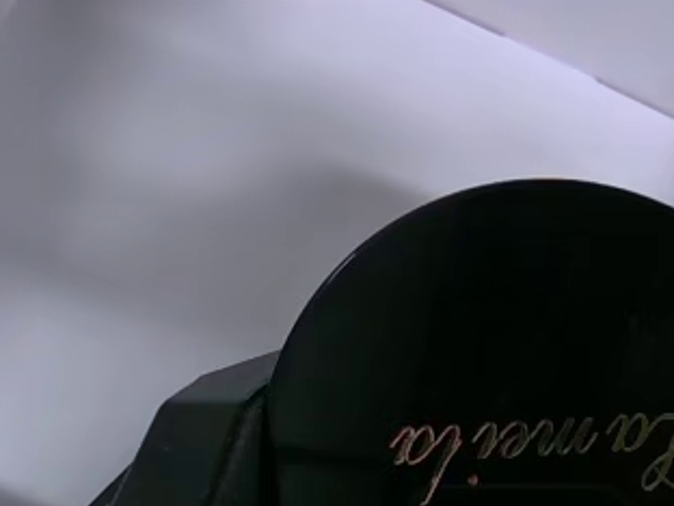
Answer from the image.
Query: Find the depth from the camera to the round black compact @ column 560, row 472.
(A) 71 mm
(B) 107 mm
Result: (A) 71 mm
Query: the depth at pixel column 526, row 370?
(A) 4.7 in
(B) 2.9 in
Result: (B) 2.9 in
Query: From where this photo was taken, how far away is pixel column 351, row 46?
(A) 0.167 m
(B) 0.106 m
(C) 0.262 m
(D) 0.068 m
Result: (A) 0.167 m
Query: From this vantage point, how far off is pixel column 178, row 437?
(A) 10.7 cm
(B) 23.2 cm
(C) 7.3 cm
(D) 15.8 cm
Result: (C) 7.3 cm
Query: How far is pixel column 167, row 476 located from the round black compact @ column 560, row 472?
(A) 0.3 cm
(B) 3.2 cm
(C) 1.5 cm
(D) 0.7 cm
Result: (B) 3.2 cm
